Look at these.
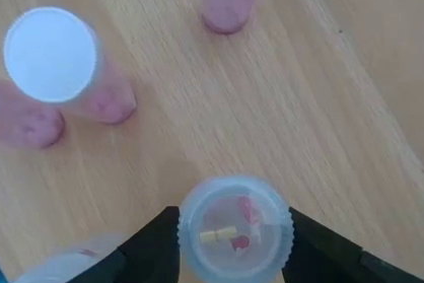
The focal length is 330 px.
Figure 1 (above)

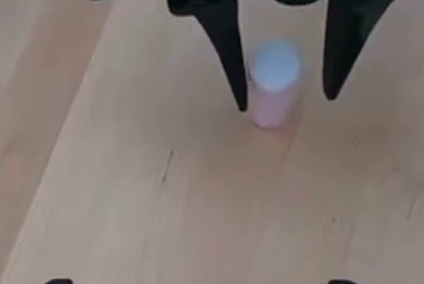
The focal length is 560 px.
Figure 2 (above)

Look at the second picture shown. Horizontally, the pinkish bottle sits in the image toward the right.
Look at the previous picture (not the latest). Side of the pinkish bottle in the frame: left.
